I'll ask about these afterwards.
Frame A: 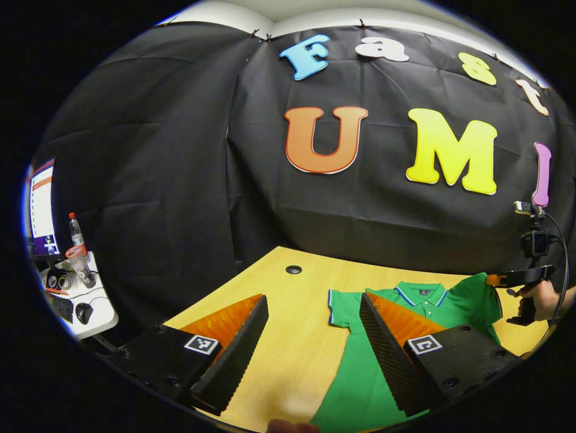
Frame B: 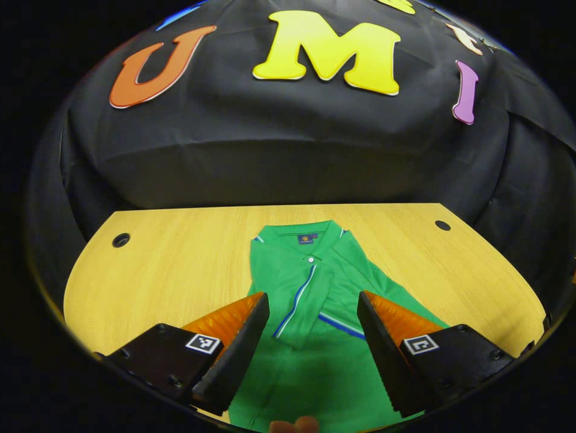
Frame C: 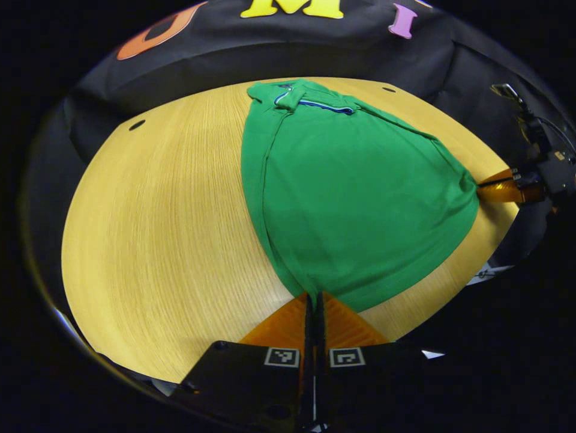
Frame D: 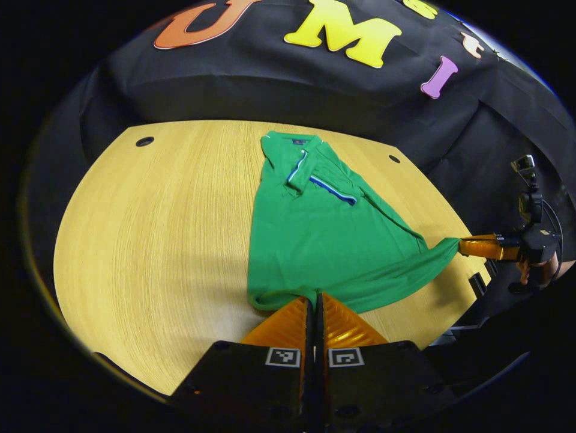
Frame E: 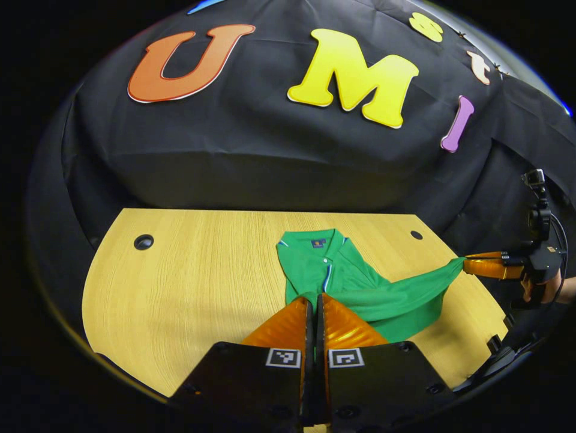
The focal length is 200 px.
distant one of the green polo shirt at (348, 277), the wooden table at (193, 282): The green polo shirt.
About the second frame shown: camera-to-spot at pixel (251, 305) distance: 12.3 centimetres.
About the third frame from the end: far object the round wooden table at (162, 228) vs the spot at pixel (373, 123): The spot at pixel (373, 123).
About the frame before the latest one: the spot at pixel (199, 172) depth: 31.4 centimetres.
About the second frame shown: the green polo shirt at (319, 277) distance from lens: 26.8 centimetres.
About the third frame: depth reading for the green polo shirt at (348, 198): 17.4 centimetres.
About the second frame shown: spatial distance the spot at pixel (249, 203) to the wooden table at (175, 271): 26.2 centimetres.
